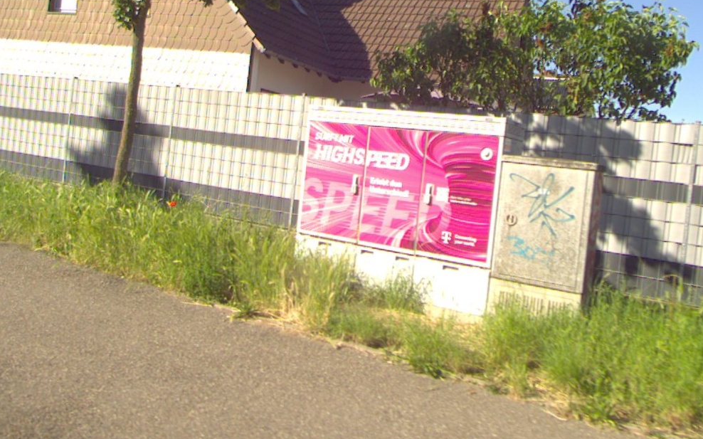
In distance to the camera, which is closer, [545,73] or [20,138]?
[545,73]

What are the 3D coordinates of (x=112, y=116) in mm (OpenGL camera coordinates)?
(-4076, 1696, -11862)

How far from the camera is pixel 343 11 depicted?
19624mm

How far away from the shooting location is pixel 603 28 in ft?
26.5

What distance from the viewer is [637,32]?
24.6ft

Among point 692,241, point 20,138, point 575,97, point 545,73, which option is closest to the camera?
point 692,241

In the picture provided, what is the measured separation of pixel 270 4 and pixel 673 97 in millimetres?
4966

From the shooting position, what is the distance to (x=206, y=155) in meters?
10.8

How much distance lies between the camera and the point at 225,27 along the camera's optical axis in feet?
48.6

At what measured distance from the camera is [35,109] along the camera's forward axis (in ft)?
42.5

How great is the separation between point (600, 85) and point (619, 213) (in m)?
1.38

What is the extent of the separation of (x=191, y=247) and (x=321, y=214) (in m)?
1.38

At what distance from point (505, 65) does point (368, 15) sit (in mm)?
11286

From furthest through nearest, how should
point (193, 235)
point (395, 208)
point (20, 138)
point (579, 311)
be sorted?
point (20, 138) → point (395, 208) → point (193, 235) → point (579, 311)

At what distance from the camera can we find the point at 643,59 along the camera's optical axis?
25.0 ft

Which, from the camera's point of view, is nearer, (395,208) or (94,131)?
(395,208)

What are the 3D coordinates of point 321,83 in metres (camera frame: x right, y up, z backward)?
(-0.81, 3.53, -18.72)

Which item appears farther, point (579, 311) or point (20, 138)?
point (20, 138)

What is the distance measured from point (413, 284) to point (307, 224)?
123 centimetres

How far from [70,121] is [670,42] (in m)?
9.76

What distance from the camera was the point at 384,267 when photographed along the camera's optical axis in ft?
20.8

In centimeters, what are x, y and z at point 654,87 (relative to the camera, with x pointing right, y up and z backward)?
(342, 144, -783)

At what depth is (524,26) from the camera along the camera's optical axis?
8.98 m
